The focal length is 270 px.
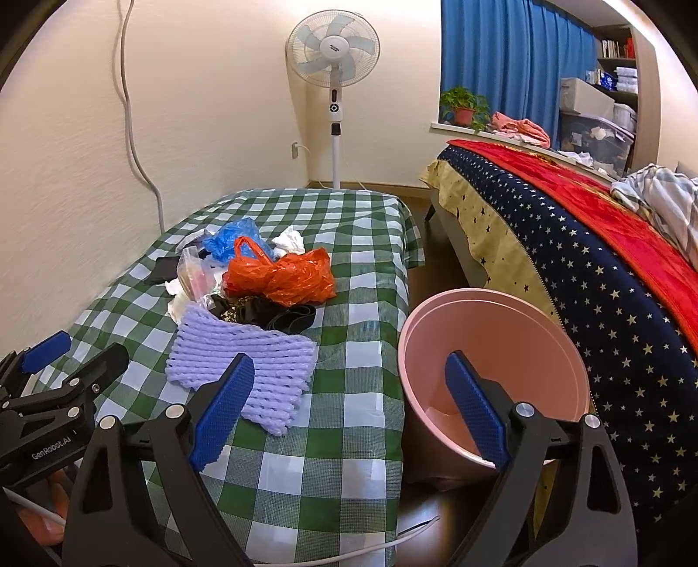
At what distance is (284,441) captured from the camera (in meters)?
0.177

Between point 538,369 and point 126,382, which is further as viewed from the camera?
point 538,369

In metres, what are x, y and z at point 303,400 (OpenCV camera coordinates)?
(-0.038, 0.095, 0.208)

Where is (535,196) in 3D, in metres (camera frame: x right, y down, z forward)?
(0.334, -0.161, 0.373)

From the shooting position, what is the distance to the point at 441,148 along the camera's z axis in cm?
140.7

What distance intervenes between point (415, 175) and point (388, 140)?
0.898 feet

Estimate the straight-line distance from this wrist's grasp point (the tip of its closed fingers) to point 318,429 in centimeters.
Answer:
9.6

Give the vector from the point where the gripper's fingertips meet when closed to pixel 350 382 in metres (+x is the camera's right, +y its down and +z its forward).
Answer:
(0.000, 0.045, 0.089)

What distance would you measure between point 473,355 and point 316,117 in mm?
1525

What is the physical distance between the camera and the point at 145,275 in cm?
34.1

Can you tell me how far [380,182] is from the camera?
156.6 centimetres

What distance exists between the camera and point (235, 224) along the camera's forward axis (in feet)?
1.202

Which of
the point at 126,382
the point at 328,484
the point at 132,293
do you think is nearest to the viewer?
the point at 328,484

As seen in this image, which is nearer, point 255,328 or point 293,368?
point 293,368

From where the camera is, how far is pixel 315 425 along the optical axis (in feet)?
0.616

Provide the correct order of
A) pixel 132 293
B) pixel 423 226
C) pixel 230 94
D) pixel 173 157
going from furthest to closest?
pixel 423 226
pixel 230 94
pixel 173 157
pixel 132 293

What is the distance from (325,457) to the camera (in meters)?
0.166

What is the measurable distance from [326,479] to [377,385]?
9.0 centimetres

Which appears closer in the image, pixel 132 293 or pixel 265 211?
pixel 132 293

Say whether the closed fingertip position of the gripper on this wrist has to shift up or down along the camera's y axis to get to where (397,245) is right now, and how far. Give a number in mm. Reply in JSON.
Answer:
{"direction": "up", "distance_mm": 100}

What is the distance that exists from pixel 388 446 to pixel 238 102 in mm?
928

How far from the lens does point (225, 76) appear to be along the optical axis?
530 mm

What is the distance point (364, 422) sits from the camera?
0.187m

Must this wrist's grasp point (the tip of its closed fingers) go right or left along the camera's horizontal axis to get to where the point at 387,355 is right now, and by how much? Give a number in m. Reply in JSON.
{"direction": "right", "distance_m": 0.035}

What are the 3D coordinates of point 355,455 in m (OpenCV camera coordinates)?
(0.005, 0.122, 0.166)

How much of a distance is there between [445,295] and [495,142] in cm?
155.3

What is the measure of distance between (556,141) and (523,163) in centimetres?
201.4
